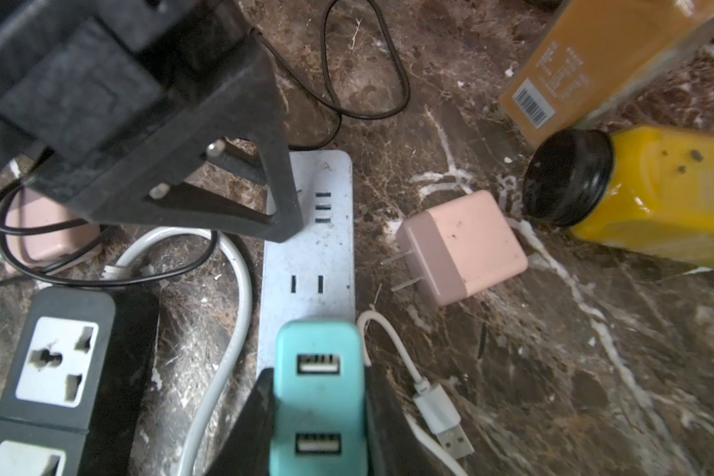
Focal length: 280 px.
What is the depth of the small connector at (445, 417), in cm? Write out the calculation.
Physical size ≈ 1.5 cm
Endpoints: (428, 427), (457, 411)
Apparent size = √((457 − 428)² + (427 − 411)²) = 33 px
Distance = focal length × physical size / apparent size = 280 × 1.5 / 33 = 12.7 cm
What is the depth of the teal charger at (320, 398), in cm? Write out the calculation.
Physical size ≈ 2.4 cm
Endpoints: (275, 398), (364, 398)
Apparent size = 364 − 275 = 89 px
Distance = focal length × physical size / apparent size = 280 × 2.4 / 89 = 7.6 cm
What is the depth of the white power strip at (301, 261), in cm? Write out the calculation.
Physical size ≈ 4.3 cm
Endpoints: (263, 260), (353, 264)
Apparent size = √((353 − 263)² + (264 − 260)²) = 90 px
Distance = focal length × physical size / apparent size = 280 × 4.3 / 90 = 13.4 cm
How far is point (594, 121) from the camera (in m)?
0.14
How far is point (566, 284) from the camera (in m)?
0.15
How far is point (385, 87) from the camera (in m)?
0.19
